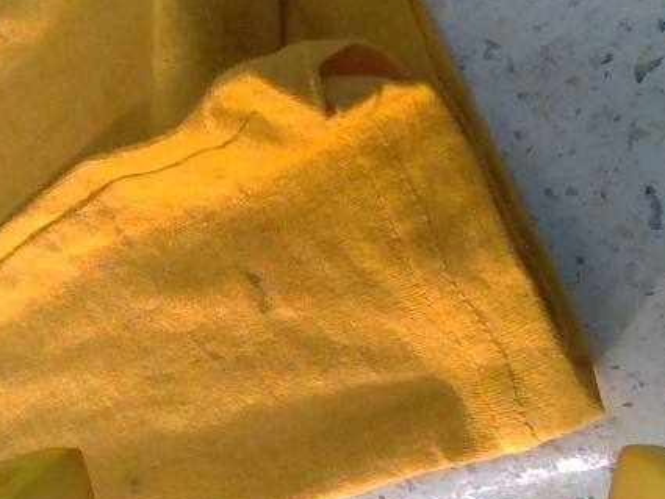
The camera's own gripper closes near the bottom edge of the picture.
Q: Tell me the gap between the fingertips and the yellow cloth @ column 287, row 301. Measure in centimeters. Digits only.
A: 4.5
